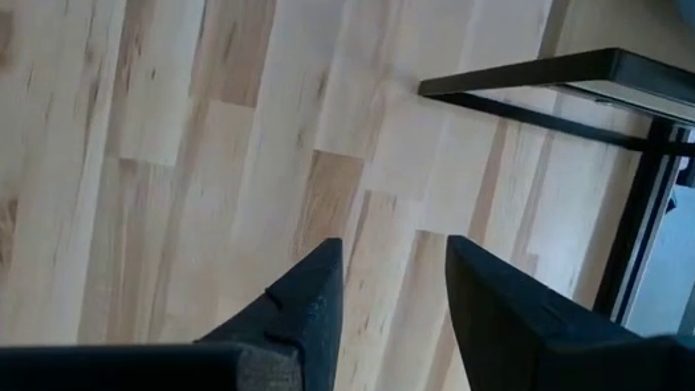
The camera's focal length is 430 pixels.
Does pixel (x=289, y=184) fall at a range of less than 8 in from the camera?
No
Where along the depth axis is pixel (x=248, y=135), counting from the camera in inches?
~11.5 in
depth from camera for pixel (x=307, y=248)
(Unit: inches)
~12.6 in
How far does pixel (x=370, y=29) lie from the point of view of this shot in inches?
~11.6 in
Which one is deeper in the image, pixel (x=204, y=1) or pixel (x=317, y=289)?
Pixel (x=204, y=1)
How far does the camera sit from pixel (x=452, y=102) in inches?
~12.4 in
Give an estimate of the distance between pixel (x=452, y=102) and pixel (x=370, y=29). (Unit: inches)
~3.2 in
